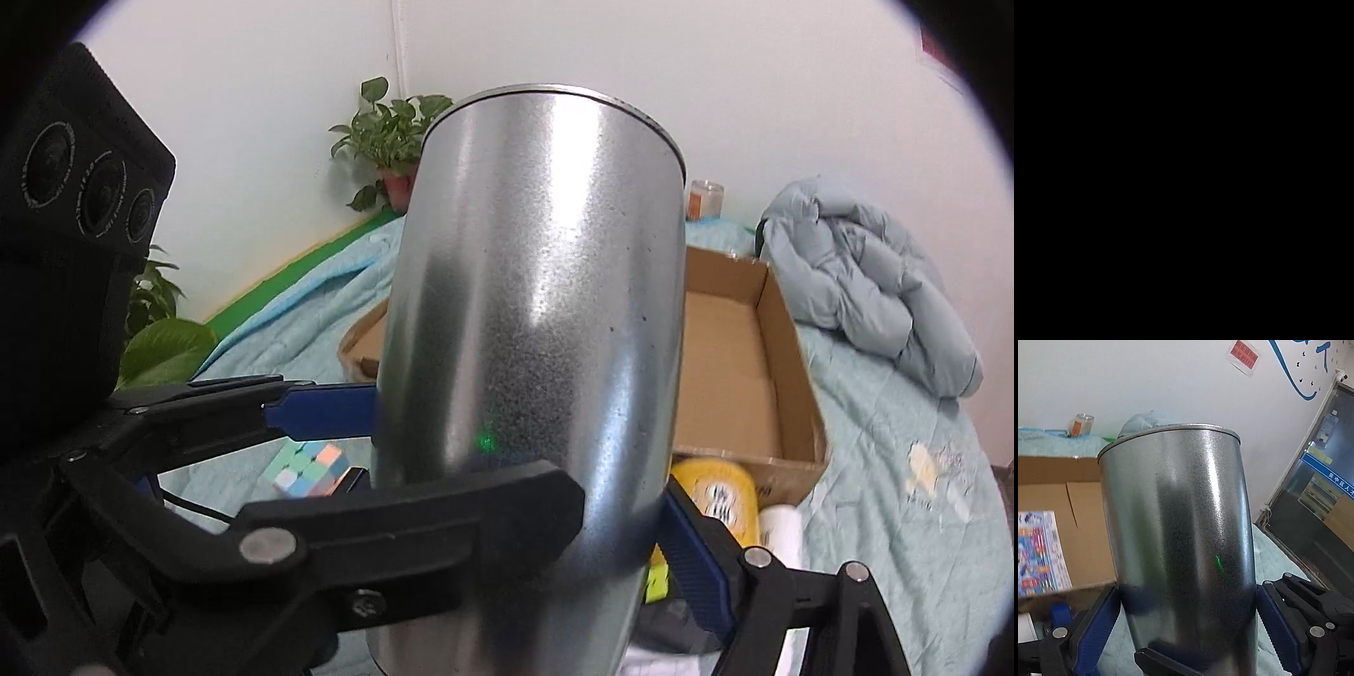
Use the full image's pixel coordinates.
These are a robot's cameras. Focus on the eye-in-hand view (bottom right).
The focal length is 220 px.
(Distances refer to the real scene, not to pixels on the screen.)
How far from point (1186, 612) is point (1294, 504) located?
2771 mm

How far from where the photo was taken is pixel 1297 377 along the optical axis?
1528mm

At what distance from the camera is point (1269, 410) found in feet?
5.313

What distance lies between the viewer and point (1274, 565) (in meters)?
0.629

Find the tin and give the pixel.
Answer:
[1185, 552]

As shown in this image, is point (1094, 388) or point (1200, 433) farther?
point (1094, 388)

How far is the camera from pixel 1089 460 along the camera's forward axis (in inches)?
20.43

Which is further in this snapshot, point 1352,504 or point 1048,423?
point 1352,504

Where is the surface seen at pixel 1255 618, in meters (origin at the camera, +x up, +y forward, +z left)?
(-0.060, 0.105, -0.039)

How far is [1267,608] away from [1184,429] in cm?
9.4

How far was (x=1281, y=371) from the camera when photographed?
1395mm

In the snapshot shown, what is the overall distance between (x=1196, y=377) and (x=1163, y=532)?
127.3cm

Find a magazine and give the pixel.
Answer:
[1024,552]

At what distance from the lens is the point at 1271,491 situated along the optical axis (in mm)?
2558

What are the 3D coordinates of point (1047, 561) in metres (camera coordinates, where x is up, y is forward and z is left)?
(-0.078, 0.282, 0.218)

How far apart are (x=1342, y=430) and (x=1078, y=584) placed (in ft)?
9.324

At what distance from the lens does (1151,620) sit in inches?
3.71

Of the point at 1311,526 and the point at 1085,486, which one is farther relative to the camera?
the point at 1311,526

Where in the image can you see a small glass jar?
(1081, 425)

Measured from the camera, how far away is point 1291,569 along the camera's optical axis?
2.135 ft
